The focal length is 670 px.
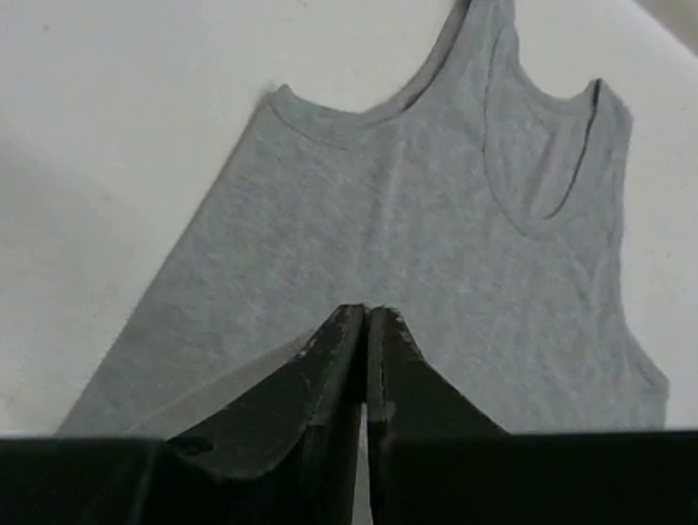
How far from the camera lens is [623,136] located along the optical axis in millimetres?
613

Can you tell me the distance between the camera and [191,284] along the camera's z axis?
0.333 metres

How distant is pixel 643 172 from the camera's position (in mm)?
619

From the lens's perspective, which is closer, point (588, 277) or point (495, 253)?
point (495, 253)

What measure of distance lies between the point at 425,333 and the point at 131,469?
1.249ft

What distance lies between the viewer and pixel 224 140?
367mm

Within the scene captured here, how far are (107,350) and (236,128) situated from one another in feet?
0.460

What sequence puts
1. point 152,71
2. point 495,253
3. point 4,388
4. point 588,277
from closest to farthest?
1. point 4,388
2. point 152,71
3. point 495,253
4. point 588,277

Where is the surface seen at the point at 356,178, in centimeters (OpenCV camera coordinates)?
(0.5, -5.2, 41.2)

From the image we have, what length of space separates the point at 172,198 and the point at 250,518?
1.001 feet

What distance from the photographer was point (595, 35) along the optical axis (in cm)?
63.9

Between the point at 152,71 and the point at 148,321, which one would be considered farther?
the point at 152,71

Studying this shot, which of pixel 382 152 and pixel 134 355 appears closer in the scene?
pixel 134 355

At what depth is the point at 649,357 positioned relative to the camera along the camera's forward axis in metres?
0.540

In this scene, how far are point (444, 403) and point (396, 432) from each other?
13 mm

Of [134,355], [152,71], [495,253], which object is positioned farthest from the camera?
[495,253]

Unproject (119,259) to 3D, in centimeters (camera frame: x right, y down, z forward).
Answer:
(-10.6, -0.2, 31.7)

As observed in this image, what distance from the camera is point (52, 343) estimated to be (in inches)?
11.45

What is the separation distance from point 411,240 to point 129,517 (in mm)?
394

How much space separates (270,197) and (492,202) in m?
0.182

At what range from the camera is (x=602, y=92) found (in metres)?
0.612

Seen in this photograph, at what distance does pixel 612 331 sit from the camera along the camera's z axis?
521 mm

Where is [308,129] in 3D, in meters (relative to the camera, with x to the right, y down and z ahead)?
(-0.024, -0.079, 0.401)
